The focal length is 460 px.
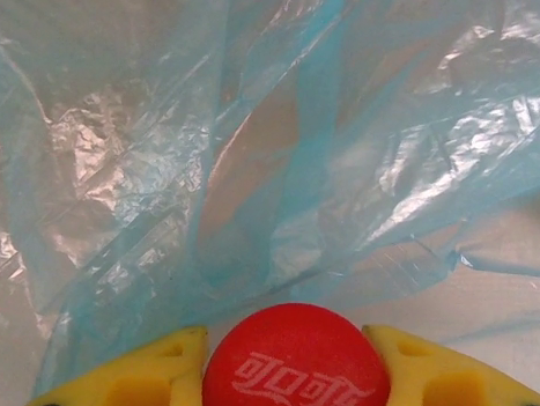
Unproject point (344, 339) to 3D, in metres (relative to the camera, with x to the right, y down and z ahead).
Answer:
(0.012, 0.022, 0.074)

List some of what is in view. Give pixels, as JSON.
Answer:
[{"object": "light-blue bag", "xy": [249, 141]}]

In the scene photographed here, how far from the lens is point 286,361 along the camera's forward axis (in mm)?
70

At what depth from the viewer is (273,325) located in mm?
75

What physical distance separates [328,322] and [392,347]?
0.012 meters

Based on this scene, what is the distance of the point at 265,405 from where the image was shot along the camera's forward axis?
6.7cm

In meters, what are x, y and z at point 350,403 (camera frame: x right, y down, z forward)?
(0.012, 0.029, 0.067)

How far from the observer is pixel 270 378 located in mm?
68

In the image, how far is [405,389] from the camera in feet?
0.224

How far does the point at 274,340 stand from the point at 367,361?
0.015 meters

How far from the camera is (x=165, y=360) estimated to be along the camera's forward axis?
7.8 cm

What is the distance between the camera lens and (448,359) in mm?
75

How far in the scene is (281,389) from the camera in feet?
0.223
